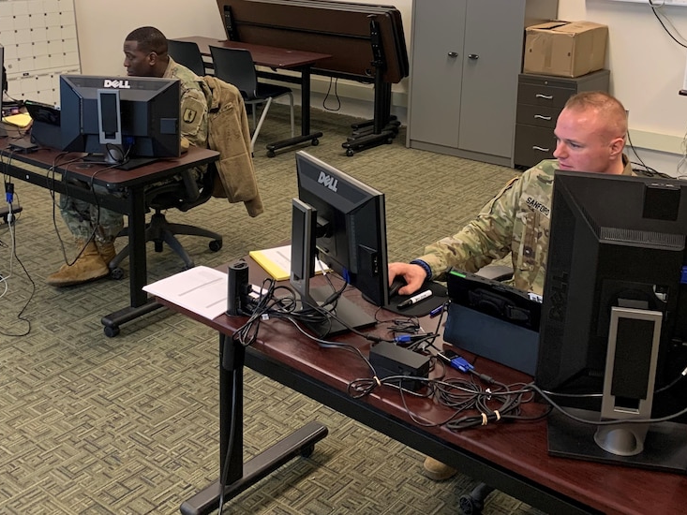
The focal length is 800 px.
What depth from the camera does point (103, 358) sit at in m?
3.13

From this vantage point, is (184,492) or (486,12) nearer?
(184,492)

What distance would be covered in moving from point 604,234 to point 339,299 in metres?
0.82

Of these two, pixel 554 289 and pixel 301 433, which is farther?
pixel 301 433

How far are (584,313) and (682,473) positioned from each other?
328 mm

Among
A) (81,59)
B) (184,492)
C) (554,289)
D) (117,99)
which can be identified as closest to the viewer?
(554,289)

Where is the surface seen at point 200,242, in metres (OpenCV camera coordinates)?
(-0.76, -0.08, 4.24)

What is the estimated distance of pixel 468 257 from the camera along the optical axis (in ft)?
7.70

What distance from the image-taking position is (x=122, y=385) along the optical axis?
9.68 feet

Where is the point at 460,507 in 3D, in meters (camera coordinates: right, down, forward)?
(0.34, 0.72, 2.30)

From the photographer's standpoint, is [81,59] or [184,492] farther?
[81,59]

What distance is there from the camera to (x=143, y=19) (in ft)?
22.6

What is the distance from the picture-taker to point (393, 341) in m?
1.86

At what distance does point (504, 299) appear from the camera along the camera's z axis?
167 cm

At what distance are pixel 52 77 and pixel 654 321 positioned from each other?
591cm

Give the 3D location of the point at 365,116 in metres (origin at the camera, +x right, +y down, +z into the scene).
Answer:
(0.19, -1.23, 6.92)

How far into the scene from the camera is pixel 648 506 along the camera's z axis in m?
1.31

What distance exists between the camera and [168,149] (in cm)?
328

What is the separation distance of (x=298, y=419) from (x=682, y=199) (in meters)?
1.71

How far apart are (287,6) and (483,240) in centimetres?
452

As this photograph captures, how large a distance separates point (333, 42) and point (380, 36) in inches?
21.1

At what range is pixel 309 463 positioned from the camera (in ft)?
8.30

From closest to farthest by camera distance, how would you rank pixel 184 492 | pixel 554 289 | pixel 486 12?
pixel 554 289, pixel 184 492, pixel 486 12
